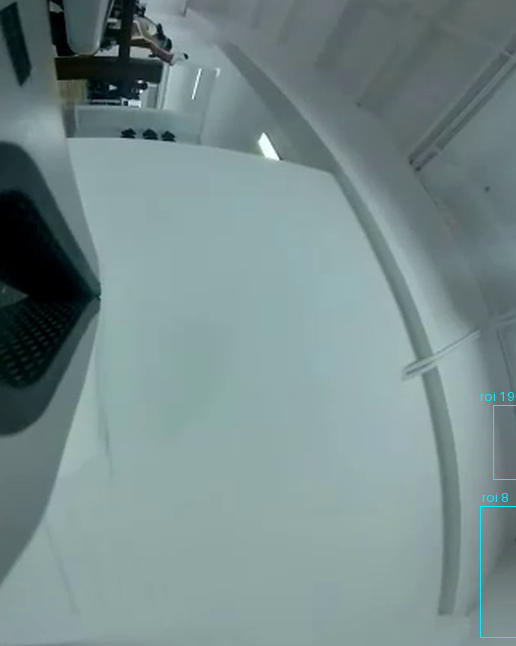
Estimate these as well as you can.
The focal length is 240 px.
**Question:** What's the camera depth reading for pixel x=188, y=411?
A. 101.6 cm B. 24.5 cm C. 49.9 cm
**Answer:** C. 49.9 cm

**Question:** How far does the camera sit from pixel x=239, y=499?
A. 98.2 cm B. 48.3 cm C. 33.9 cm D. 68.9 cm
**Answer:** B. 48.3 cm

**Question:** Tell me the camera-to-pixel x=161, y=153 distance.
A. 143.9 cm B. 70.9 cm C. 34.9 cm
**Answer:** B. 70.9 cm

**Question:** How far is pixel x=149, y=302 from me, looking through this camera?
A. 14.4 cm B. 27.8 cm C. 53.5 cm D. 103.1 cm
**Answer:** C. 53.5 cm

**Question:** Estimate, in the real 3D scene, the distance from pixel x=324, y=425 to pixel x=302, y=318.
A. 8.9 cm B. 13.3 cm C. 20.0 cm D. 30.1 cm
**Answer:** D. 30.1 cm

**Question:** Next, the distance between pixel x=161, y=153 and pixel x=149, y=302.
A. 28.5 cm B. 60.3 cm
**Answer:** B. 60.3 cm

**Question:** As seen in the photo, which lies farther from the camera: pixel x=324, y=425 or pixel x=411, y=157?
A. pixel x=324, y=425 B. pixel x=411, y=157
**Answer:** B. pixel x=411, y=157

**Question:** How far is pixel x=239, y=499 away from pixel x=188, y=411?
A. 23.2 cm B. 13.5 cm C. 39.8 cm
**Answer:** A. 23.2 cm

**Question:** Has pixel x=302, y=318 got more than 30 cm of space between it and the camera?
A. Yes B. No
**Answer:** A. Yes

